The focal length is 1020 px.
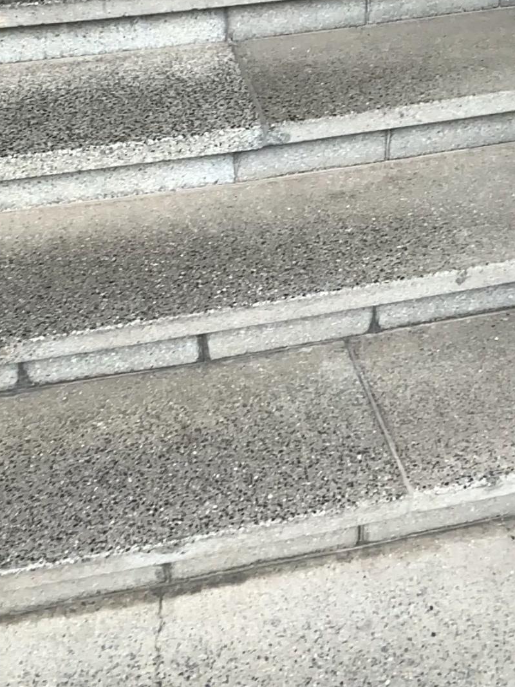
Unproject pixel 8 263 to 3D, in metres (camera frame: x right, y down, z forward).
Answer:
(-0.43, -0.14, 1.76)

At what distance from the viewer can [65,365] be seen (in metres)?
1.67

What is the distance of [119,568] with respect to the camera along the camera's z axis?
153 cm

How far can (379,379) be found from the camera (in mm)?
1743

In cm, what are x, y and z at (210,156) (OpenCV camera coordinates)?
(-9, -34, 188)

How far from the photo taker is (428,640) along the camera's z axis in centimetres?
153

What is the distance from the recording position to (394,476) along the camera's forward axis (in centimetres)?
158

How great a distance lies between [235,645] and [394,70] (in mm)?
1112

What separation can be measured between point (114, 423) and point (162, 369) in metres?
0.13

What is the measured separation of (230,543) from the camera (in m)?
1.53

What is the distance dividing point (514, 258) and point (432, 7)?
26.8 inches

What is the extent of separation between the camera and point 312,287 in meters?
1.71

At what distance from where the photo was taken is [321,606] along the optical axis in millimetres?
1575

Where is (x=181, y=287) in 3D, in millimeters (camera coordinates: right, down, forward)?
(-126, -93, 1705)

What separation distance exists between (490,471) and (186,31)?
1060 millimetres

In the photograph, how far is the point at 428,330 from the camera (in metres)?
1.83
